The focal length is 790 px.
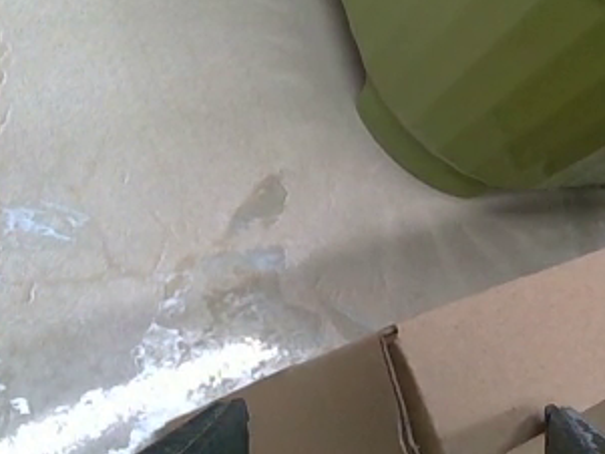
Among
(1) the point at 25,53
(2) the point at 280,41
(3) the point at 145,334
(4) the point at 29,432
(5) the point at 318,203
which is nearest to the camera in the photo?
(4) the point at 29,432

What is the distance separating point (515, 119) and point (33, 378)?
0.575 ft

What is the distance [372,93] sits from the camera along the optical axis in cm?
32.1

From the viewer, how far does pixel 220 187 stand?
0.958 ft

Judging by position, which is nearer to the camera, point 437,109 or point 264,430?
point 264,430

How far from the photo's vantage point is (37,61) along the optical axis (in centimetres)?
28.2

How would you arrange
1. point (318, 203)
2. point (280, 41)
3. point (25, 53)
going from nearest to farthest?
point (25, 53)
point (318, 203)
point (280, 41)

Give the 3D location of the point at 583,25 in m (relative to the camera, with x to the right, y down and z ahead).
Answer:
(0.084, -0.060, 0.228)

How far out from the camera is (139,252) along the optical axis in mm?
270

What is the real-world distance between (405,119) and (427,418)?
0.184m

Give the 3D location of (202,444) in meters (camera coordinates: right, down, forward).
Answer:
(-0.015, 0.033, 0.121)

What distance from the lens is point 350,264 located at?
0.302 meters

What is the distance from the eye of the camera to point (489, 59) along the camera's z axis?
0.257 meters

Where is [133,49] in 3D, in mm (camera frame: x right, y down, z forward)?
(-59, -63, 300)

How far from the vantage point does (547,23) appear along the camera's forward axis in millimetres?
235

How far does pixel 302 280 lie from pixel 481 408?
0.156 metres

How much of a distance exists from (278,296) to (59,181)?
8.0 cm

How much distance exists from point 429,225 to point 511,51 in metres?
0.096

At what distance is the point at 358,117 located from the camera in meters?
0.333

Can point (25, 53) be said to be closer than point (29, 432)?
No

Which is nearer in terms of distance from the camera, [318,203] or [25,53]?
[25,53]

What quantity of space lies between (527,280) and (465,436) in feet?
0.128

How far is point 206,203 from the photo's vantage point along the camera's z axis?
28.7cm
